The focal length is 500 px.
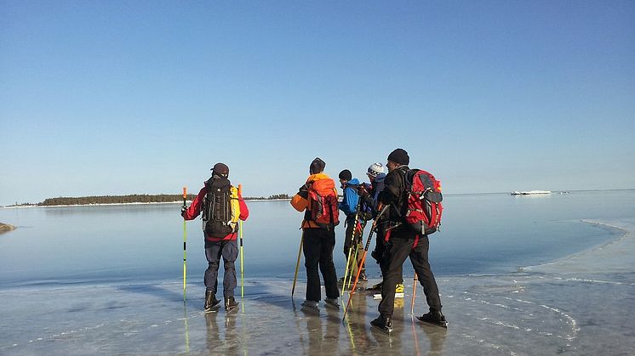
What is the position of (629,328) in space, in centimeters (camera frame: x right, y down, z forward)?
(316, 153, 511)

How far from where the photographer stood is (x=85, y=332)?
5.56 metres

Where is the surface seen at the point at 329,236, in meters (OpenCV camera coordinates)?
(0.16, 0.78, 6.65)

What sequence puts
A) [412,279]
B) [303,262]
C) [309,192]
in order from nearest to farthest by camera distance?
[309,192] < [412,279] < [303,262]

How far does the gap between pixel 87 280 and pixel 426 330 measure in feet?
25.6

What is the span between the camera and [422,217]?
5.25 meters

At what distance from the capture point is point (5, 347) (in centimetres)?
503

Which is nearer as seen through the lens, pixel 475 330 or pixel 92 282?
pixel 475 330

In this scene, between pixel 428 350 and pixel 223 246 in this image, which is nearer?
pixel 428 350

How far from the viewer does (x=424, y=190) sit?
17.2 feet

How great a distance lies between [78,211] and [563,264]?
53.1 meters

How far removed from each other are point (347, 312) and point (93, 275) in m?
7.20

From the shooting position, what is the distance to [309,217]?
21.5ft

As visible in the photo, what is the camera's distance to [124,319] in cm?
620

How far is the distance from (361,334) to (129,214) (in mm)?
41117

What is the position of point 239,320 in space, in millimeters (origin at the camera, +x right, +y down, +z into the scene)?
(-916, 1681, 5922)

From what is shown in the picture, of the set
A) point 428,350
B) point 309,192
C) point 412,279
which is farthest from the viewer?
point 412,279

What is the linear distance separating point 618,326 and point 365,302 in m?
2.96

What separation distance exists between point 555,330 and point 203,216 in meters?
4.26

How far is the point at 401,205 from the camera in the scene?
536 centimetres

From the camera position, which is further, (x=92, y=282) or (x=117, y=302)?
(x=92, y=282)

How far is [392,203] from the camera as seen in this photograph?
5.45m

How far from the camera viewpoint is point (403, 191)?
17.6ft
